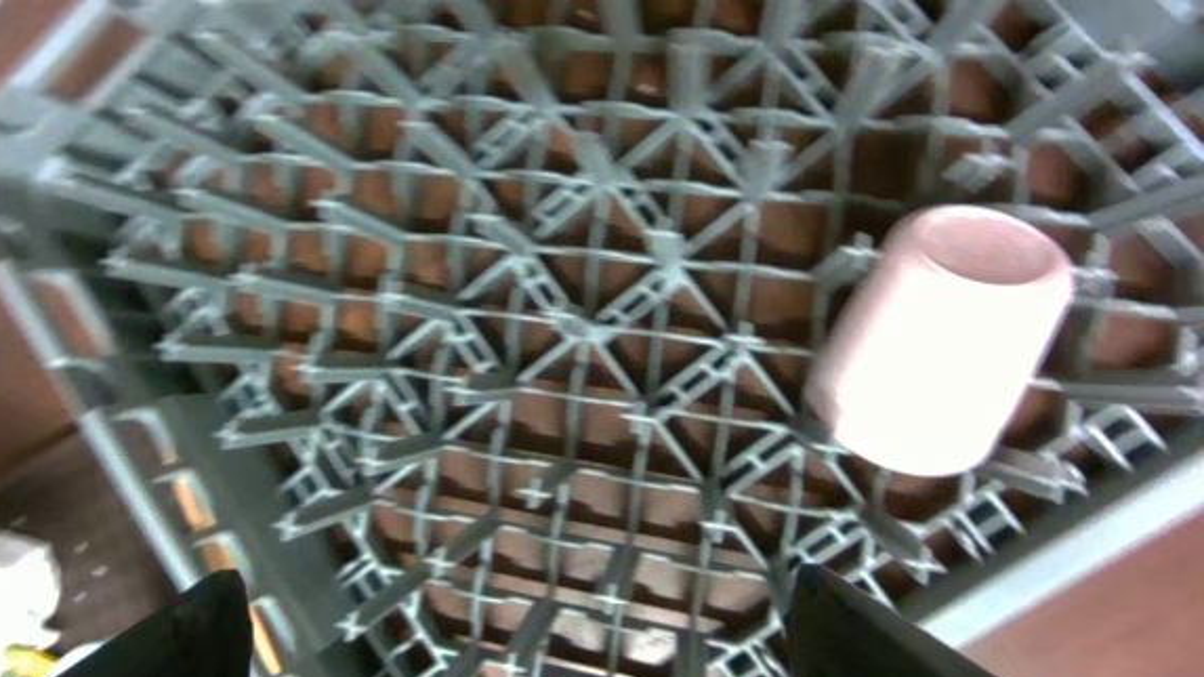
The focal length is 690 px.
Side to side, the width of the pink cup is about 7.0 centimeters.
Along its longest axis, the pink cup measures 10.2 centimeters.
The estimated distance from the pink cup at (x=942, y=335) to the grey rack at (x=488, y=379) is 21.0 centimeters.
